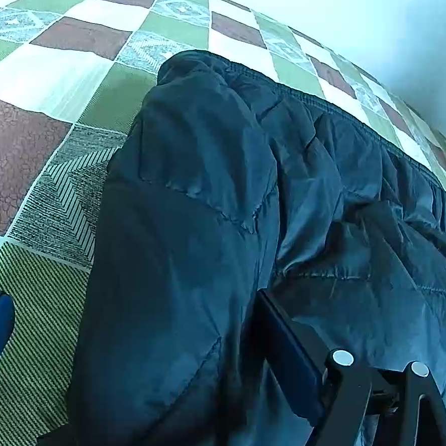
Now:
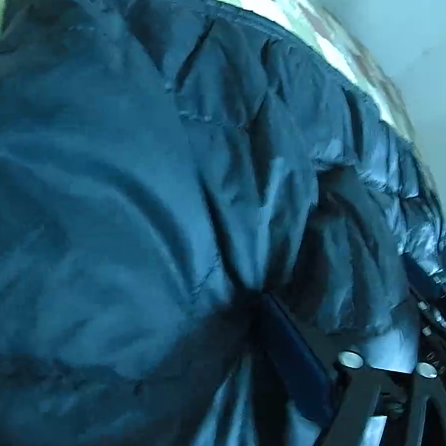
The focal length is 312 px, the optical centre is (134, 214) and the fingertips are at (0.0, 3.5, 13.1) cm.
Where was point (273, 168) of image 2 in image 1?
[312, 183]
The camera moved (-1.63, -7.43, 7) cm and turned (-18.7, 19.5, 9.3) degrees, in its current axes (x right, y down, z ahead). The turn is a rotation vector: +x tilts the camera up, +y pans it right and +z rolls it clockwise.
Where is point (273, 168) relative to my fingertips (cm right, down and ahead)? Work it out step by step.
Match in image 1: (312, 183)
Lens distortion: large, but it has little effect on this depth
With the camera's turn undone = (312, 183) rotated by (18.7, -19.5, -9.3) degrees = (185, 63)
Shift in y = 63 - 168 = -105 px
Pixels from centre = 63 - 214 = -151 px
Depth = (focal length * move down - pixels from centre * move ahead) / shift = (312 * (-7.43) - (-151) * 7) / (-105) = (-2318.16 - (-1057)) / (-105) = -1261.16 / (-105) = 12.0 cm
Right of the camera ~ 5.8 cm
Down from the camera ~ -1.9 cm
From the fingertips = (right, down, depth) - fingertips = (5.8, -1.9, 12.0) - (0.0, 3.5, 13.1) = (5.8, -5.4, -1.1) cm
If I closed now, would that point be between the fingertips? no
